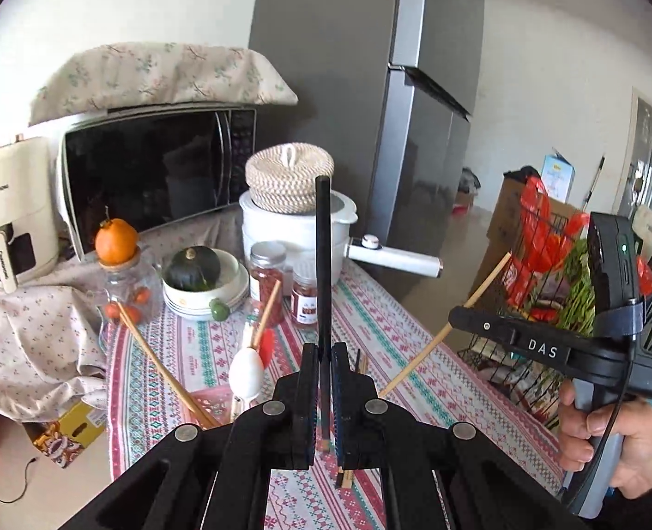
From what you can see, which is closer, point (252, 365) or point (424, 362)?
point (252, 365)

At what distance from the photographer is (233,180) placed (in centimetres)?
64.4

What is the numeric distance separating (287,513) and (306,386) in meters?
0.276

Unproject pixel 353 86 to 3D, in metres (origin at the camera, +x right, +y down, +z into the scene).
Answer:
(0.068, -0.456, 0.619)

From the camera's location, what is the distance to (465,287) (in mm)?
1340

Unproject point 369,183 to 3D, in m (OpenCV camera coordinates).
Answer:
(0.110, -0.210, 0.699)

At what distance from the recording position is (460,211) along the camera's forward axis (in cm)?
250.0

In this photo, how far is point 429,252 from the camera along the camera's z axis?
126.9cm

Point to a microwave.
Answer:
[159, 171]

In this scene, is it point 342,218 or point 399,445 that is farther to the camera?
point 342,218

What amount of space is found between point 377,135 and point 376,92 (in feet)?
0.370

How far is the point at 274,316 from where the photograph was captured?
48.9 centimetres

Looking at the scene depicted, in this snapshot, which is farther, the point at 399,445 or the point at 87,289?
the point at 87,289

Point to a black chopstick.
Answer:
[322,263]

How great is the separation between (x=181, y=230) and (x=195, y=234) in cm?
4.4

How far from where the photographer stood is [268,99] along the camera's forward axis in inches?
22.64

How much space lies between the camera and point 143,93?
1.179ft

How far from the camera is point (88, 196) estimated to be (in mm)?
373

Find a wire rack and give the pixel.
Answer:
(542,291)

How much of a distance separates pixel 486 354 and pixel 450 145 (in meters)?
0.790
